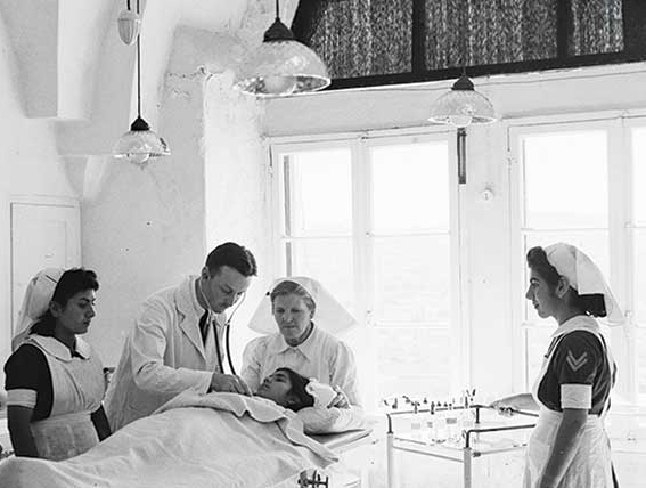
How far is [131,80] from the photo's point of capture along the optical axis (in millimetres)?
6681

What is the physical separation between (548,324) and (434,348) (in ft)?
2.50

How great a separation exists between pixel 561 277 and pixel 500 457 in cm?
253

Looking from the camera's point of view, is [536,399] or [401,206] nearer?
[536,399]

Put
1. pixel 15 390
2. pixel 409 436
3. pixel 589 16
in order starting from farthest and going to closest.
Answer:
1. pixel 589 16
2. pixel 409 436
3. pixel 15 390

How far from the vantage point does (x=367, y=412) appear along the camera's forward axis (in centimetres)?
688

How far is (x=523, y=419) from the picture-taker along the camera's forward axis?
5260 millimetres

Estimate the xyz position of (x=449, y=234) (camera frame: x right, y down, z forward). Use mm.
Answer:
(818, -60, 6737)

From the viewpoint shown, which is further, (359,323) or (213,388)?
(359,323)

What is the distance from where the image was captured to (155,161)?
7023mm

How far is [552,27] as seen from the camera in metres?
6.57

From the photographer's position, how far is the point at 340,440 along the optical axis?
14.4 feet

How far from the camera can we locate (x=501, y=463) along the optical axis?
6.37 m

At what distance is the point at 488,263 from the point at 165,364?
2.63 meters

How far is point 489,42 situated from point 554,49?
1.39 ft

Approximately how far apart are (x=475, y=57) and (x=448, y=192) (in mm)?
881

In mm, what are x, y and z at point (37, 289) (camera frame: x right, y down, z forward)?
(-1199, 190, 4344)

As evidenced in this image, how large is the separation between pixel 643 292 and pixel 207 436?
3.38 m

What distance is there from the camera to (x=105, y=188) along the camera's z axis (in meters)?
7.17

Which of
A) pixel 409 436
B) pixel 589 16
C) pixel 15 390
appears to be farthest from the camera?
pixel 589 16

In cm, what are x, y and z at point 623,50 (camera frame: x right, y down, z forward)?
(183, -117, 638)

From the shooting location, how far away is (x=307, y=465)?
4.10 m

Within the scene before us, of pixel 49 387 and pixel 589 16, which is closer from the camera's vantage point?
pixel 49 387
